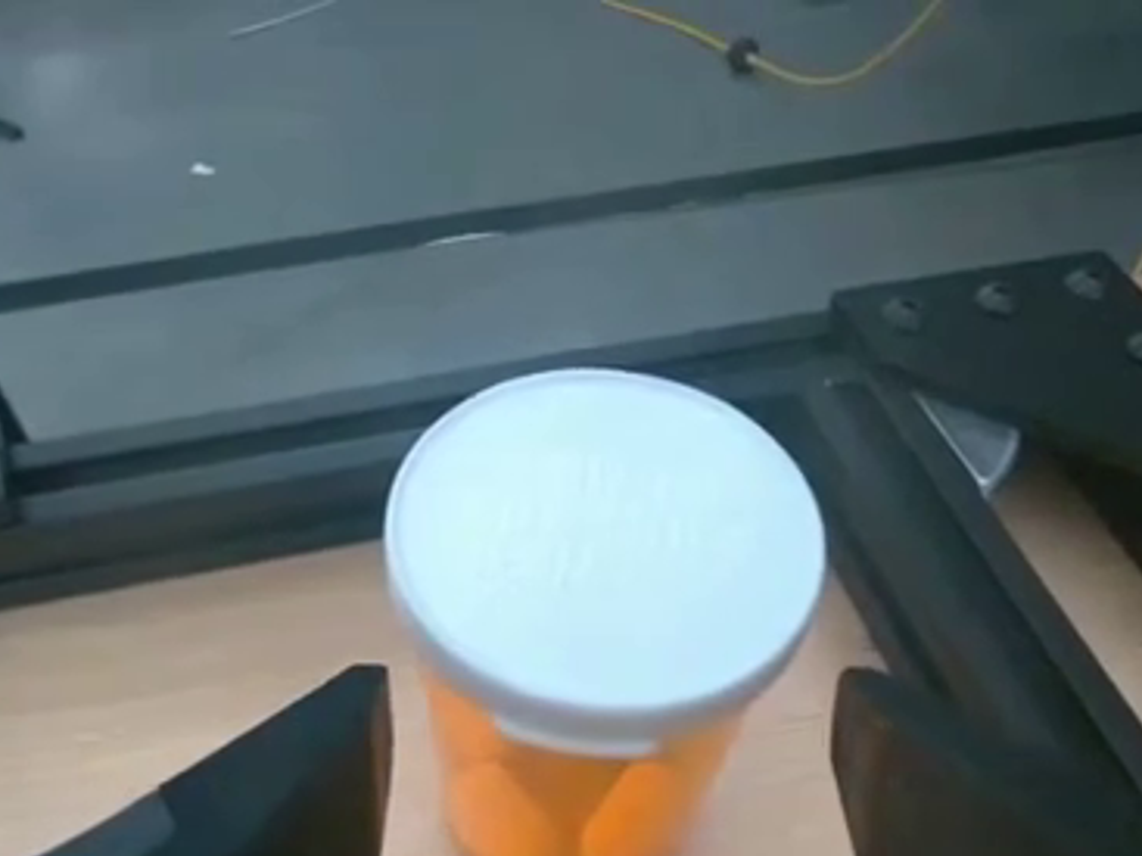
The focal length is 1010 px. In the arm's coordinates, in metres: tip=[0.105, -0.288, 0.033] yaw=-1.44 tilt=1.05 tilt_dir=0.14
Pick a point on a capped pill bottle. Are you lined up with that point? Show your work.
Capped pill bottle: at (605, 636)
Spot straight below the gripper: (620, 729)
Offset right in the image ~ -0.002 m
Offset up in the image ~ 0.002 m
Image right, in the arm's axes = (cos(yaw), sin(yaw)) = (cos(-1.44), sin(-1.44)) = (0.130, -0.991)
Image up, in the arm's axes = (-sin(yaw), cos(yaw)) = (0.991, 0.130)
Move = offset right * image right + offset up * image up = -0.002 * (0.130, -0.991) + 0.002 * (0.991, 0.130) = (0.002, 0.002) m
Goal = tip + move = (0.105, -0.288) + (0.002, 0.002) = (0.107, -0.286) m
Distance to move = sqrt(0.002**2 + 0.002**2) = 0.003 m
Lined up (within 0.02 m)? 0.003 < 0.02, so yes
